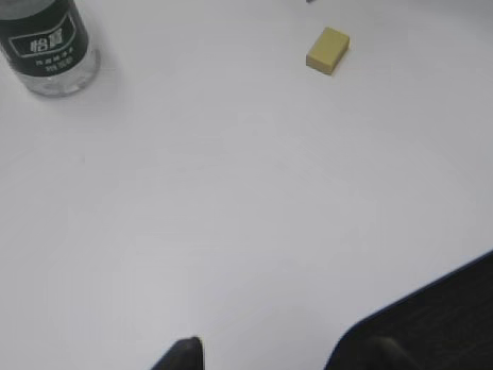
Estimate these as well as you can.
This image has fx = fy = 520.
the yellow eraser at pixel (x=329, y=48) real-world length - 34 mm.
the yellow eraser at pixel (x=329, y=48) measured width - 23 mm.
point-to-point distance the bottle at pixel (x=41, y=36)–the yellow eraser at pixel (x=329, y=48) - 194 mm.
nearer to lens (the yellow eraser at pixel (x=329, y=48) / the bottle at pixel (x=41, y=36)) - The bottle.
